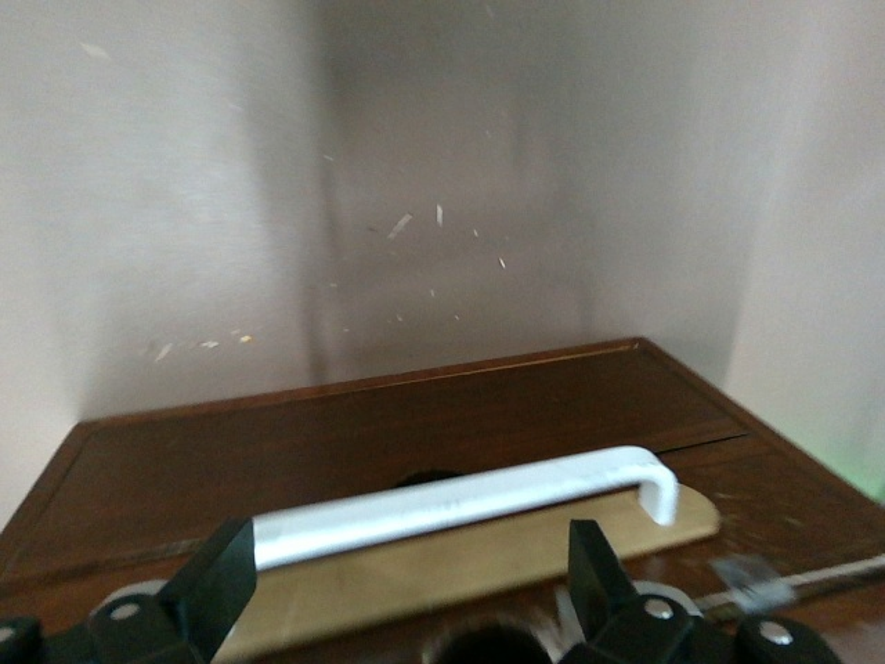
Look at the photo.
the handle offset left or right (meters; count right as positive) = -0.034
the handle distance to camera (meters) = 0.162
